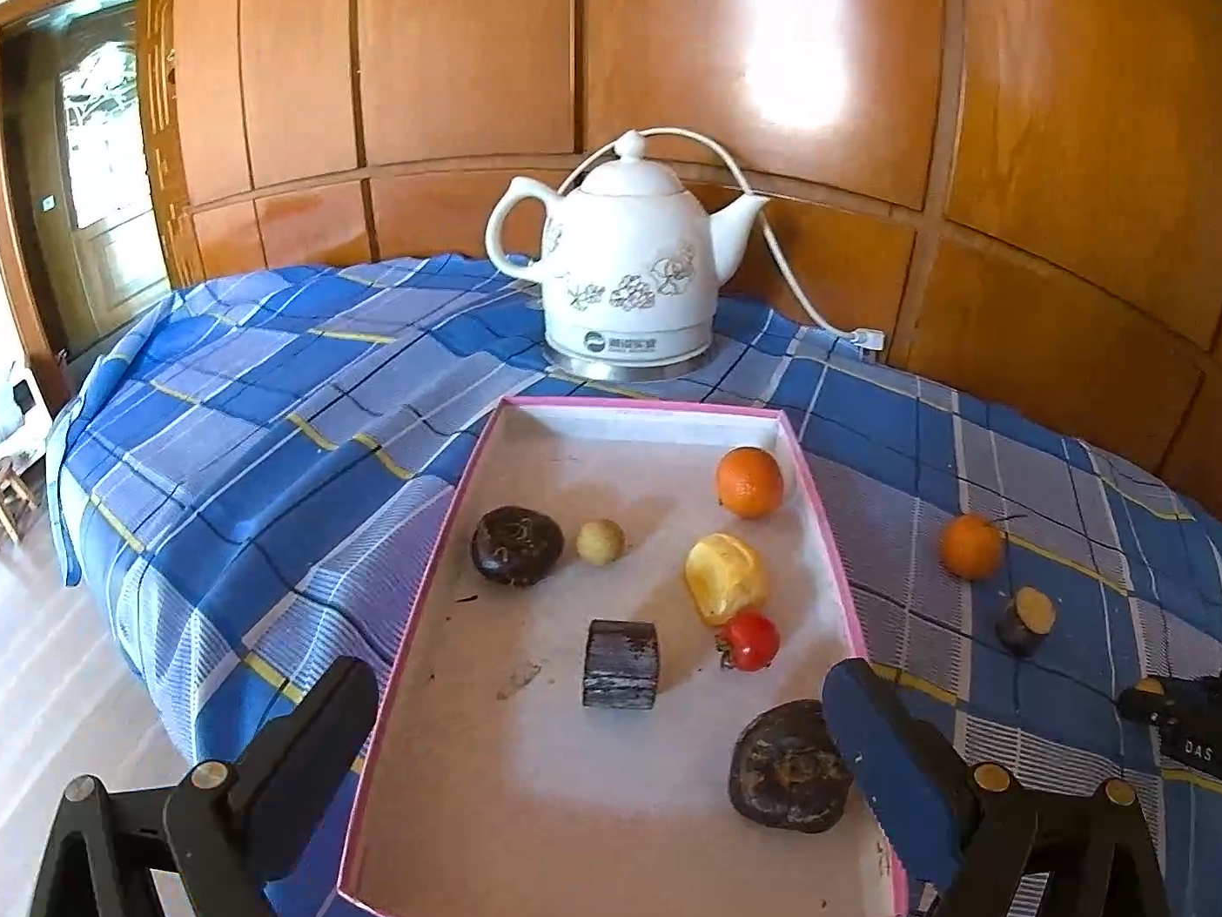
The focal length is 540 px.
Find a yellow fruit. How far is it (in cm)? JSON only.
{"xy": [726, 577], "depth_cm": 23.7}
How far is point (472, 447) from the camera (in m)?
0.340
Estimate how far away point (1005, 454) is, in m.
0.373
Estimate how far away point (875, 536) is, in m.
0.295
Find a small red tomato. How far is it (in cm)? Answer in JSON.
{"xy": [745, 640], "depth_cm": 21.4}
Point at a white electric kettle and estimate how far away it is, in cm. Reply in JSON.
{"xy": [634, 263], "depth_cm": 36.7}
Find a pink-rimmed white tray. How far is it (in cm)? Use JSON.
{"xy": [513, 817], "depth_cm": 17.5}
